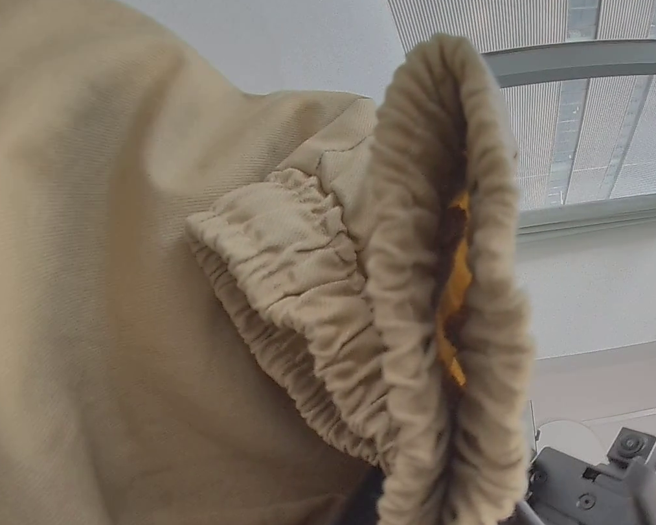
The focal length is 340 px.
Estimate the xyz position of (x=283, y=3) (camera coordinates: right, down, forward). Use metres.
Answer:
(-0.059, -0.256, 0.298)

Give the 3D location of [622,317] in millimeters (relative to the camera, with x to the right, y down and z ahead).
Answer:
(1637, 313, 1408)

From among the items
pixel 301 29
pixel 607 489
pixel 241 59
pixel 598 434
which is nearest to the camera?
pixel 607 489

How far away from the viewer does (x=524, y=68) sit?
102.6cm

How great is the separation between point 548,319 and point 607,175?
907 millimetres

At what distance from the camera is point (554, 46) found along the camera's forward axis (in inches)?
38.63

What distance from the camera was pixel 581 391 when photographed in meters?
1.907

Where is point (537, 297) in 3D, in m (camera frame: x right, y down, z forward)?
(1.184, 0.203, 1.668)

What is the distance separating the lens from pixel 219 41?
0.216 m

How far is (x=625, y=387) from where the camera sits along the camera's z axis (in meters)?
1.754

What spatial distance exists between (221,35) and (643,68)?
4.977 ft

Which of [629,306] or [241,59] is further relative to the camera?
[629,306]

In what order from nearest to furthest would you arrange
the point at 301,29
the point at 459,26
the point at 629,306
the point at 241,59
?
the point at 241,59
the point at 301,29
the point at 459,26
the point at 629,306

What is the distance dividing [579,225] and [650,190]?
0.598m

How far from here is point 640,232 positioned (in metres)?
1.449

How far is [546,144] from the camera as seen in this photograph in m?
1.324

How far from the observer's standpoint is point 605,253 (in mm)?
1533

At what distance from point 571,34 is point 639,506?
1.528m

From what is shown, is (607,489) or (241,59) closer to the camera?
(607,489)

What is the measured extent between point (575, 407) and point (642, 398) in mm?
566

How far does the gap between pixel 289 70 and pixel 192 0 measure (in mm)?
129

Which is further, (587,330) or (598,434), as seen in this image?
(598,434)

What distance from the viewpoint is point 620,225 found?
150.6 cm
